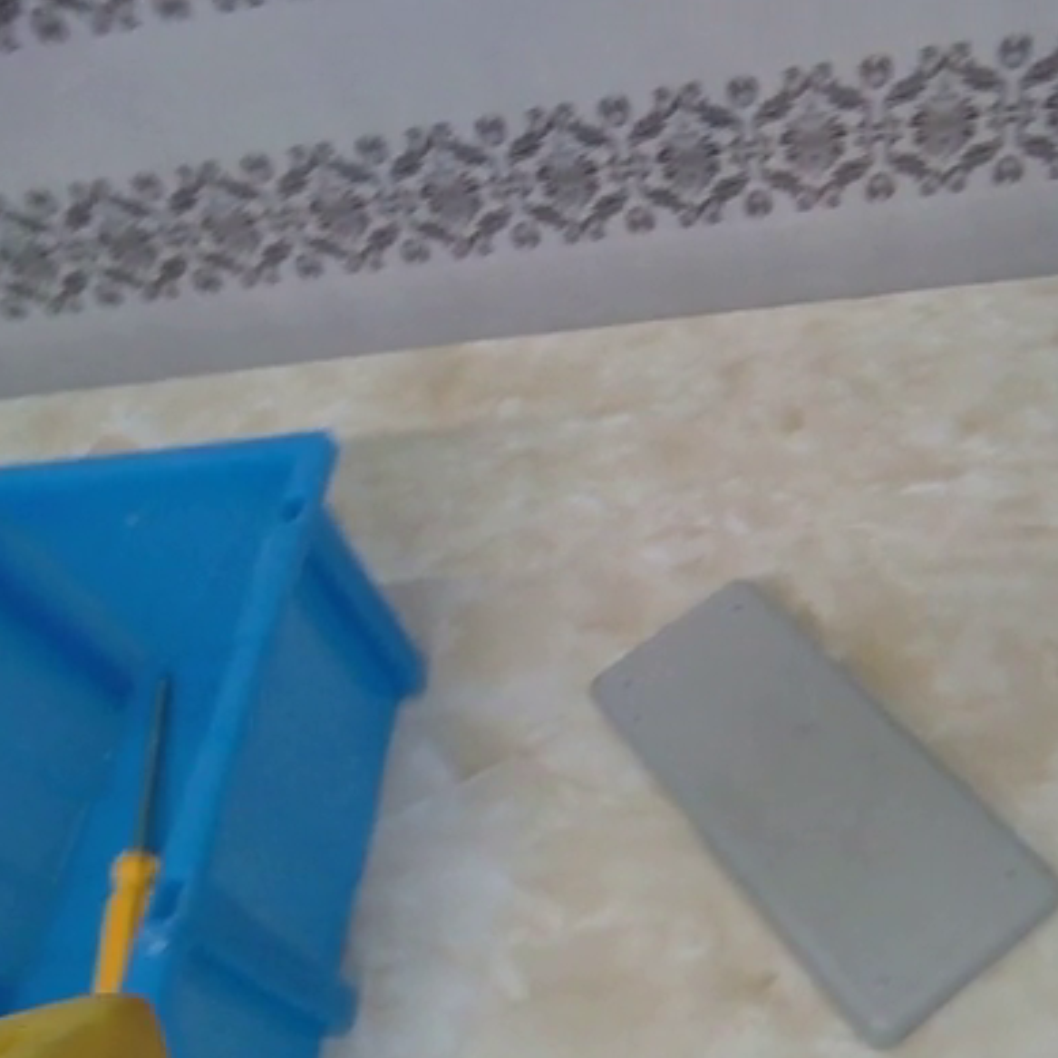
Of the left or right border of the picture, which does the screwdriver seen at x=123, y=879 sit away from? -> Right
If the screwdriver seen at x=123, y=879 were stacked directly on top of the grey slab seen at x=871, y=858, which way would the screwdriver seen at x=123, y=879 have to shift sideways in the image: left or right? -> Right
